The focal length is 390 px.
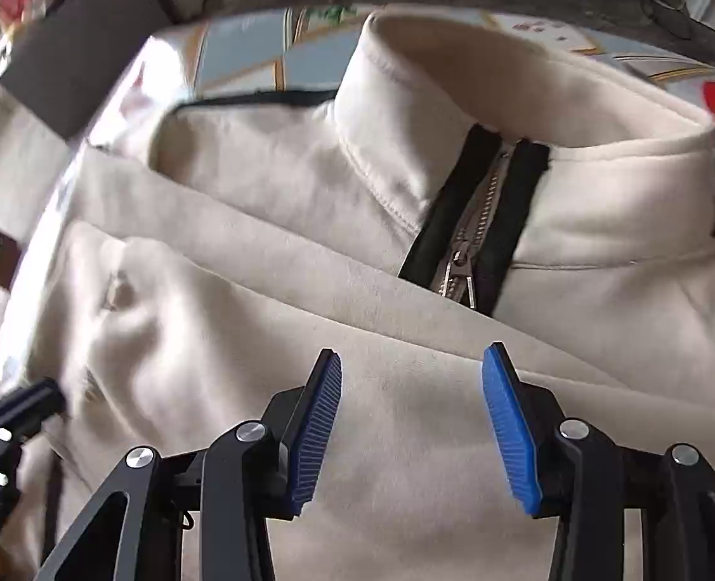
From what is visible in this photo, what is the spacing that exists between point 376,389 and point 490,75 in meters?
0.148

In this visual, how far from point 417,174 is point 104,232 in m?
0.185

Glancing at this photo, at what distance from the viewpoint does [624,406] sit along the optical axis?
0.118m

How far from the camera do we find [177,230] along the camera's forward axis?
194 millimetres

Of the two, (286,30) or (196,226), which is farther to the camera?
(286,30)

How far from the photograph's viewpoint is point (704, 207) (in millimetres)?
119

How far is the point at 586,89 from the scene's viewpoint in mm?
156

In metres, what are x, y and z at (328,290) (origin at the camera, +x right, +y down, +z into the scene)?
(-0.012, 0.000, 0.168)

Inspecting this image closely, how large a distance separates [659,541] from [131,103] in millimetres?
406

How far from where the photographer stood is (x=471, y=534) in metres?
0.119

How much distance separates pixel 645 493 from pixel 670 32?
54.88 inches

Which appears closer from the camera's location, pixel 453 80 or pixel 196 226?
pixel 453 80

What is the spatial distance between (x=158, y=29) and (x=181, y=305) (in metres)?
1.323

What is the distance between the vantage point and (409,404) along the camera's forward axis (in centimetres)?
13.7

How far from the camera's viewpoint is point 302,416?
0.294ft

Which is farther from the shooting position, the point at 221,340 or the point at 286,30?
the point at 286,30

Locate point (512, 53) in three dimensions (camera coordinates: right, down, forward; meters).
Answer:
(0.071, -0.113, 0.150)

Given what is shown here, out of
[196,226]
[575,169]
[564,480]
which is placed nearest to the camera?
[564,480]

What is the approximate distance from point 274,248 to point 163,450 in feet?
0.347

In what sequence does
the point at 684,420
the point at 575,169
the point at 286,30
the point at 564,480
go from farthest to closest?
the point at 286,30 → the point at 575,169 → the point at 684,420 → the point at 564,480

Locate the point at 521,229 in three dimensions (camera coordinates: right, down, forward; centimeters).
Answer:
(7.4, -2.7, 16.5)

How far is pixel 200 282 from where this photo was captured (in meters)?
0.160

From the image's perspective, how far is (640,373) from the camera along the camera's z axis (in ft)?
0.479
